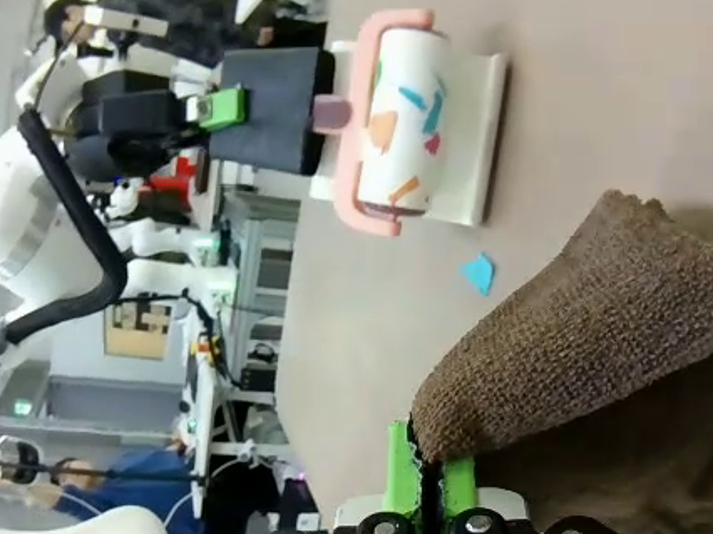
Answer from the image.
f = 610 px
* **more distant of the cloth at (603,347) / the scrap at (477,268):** scrap
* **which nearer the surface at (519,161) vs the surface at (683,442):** surface at (683,442)
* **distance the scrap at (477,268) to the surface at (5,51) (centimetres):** 500.0
